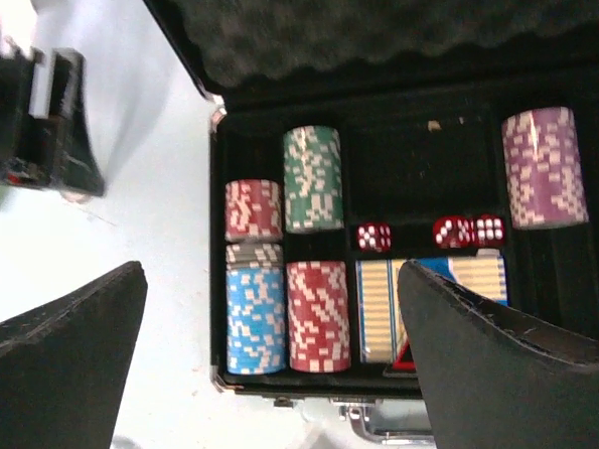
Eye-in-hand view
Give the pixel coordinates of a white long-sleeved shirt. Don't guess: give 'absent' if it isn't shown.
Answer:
absent
Where along the depth axis is the card deck seen at (380, 312), counting from the camera (m)? Reply in plain English. Don't guess: give 'absent' if it isn't shown.
Answer:
From the look of it, the card deck seen at (380, 312) is 0.286 m from the camera.
